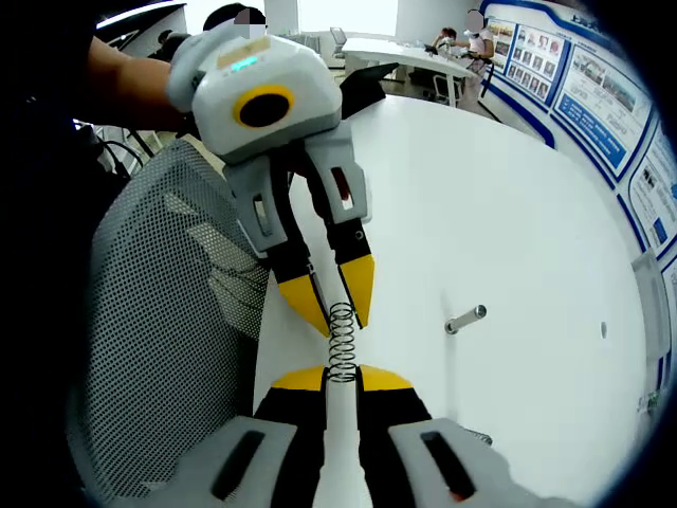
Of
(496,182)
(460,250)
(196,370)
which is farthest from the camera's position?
(496,182)

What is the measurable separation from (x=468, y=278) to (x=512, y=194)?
9.45 inches

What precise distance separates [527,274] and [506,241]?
58 mm

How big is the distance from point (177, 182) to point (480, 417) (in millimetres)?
370

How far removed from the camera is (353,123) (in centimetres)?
40.4

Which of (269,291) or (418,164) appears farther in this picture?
(418,164)

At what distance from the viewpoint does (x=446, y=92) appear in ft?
5.08

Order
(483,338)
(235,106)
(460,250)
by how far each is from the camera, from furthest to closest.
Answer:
(460,250), (483,338), (235,106)

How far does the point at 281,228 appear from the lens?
0.415ft

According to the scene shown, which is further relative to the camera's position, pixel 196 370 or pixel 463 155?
pixel 463 155

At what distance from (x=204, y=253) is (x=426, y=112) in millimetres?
588

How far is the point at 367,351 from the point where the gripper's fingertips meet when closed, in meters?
0.08

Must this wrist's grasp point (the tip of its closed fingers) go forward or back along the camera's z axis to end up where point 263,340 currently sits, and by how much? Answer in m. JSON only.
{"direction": "forward", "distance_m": 0.073}

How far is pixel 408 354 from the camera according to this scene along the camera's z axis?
0.19 metres

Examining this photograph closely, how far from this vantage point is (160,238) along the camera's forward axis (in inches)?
5.52

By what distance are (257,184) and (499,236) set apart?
31.4 cm

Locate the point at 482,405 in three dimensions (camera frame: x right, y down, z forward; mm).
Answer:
(146, 151, 161)

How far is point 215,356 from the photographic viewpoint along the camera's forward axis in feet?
0.58

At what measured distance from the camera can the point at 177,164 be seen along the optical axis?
0.14 meters

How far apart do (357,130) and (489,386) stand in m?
0.47

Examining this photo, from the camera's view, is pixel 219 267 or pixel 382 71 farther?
pixel 382 71

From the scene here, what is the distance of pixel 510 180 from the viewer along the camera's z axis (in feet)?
1.11

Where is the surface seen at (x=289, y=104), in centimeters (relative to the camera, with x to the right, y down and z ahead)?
(-2.4, -7.0, 7.9)

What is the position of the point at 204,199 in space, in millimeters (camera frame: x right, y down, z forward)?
(-132, -59, 179)

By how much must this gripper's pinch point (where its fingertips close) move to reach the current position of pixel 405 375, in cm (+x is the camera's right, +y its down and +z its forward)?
(5.5, 4.6, 5.9)

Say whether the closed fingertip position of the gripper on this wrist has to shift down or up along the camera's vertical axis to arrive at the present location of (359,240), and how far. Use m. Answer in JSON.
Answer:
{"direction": "up", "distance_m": 0.073}

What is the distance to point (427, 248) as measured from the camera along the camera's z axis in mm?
253
